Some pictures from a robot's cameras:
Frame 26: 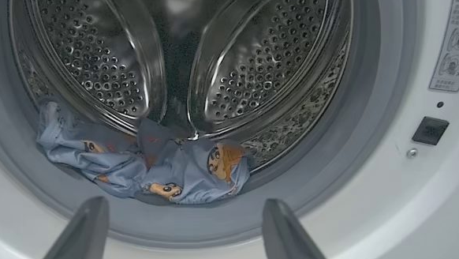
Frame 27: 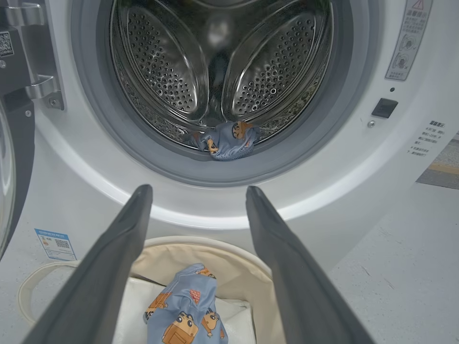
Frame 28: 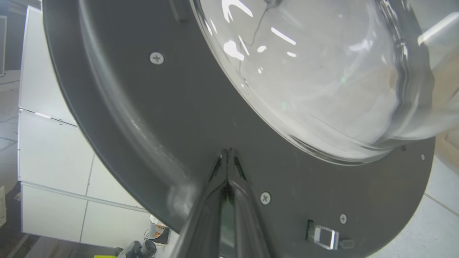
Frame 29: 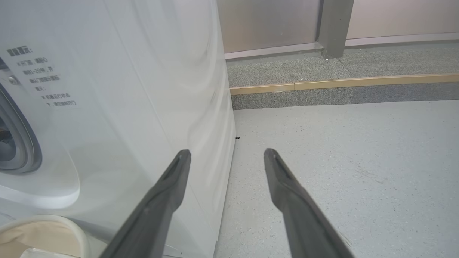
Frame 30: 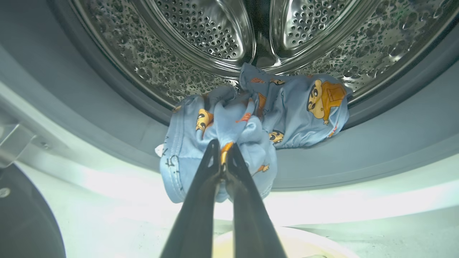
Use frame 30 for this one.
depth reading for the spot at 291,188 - 19.6cm
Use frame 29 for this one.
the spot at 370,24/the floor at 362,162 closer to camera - The floor at 362,162
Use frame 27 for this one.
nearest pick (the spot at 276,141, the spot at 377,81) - The spot at 377,81
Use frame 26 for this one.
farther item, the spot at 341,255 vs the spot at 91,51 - The spot at 91,51
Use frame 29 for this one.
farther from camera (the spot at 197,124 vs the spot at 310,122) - The spot at 310,122
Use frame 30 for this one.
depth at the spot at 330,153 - 18.1cm
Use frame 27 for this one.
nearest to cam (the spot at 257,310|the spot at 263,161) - The spot at 263,161
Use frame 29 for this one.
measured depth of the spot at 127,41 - 15.4cm
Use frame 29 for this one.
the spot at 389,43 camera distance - 87.7cm
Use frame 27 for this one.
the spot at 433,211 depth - 101.1cm
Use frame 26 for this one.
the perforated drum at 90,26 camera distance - 60.0cm
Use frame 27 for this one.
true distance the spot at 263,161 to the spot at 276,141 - 3.9cm
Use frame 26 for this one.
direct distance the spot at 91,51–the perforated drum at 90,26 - 3.9cm
